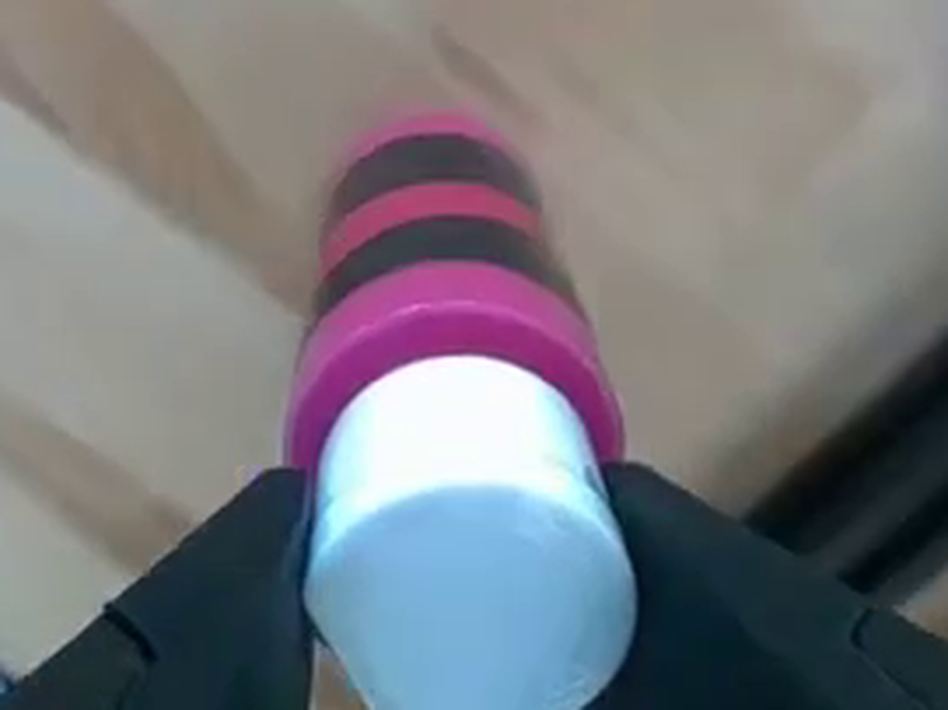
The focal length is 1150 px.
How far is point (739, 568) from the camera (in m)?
0.081
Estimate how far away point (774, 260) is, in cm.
18.0
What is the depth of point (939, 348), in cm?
18.4
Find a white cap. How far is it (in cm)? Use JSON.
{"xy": [470, 596], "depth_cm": 8.9}
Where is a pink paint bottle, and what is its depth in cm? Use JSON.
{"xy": [456, 421], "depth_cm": 9.3}
